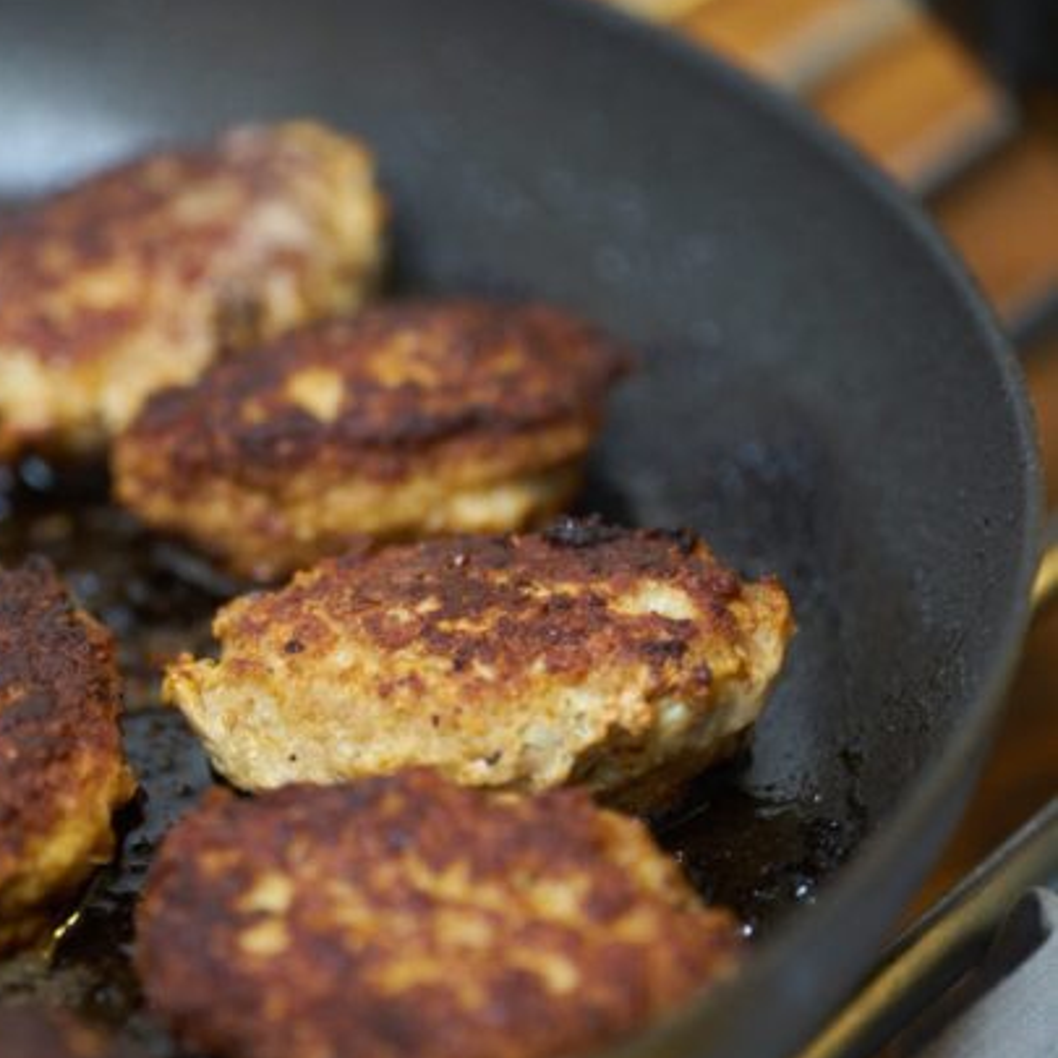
How much distance separates the camera from the meatball patty at column 495, row 667?
a. 0.426 metres
b. 0.182 metres
c. 0.278 metres
d. 0.651 metres
Answer: a
How far off is the surface at column 84, row 479 from whoever took this picture?
a. 0.508 metres
b. 0.309 metres
Answer: a
Distance of the surface at column 437, row 487 from camera < 0.2 metres?
a. Yes
b. No
Answer: b
Depth of the surface at column 312, row 513 from the viewer?
a. 0.270 metres
b. 0.477 metres
c. 0.153 metres
Answer: b
Work out how far the surface at column 761, row 155 is from the camera's viewpoint.
a. 0.977 metres
b. 0.523 metres
c. 1.824 metres
Answer: b
